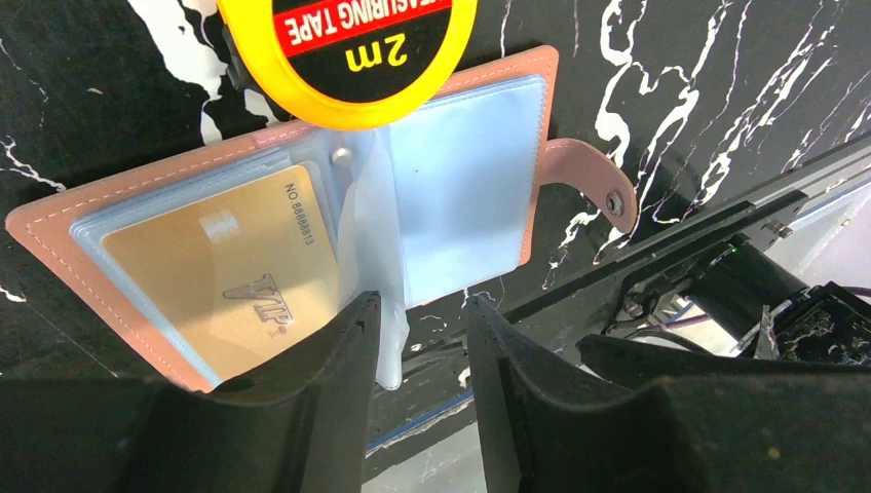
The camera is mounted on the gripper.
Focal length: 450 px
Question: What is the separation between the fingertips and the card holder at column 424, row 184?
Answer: 1.6 inches.

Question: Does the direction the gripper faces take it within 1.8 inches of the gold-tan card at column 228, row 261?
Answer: No.

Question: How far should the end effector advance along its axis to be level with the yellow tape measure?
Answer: 0.5 inches.

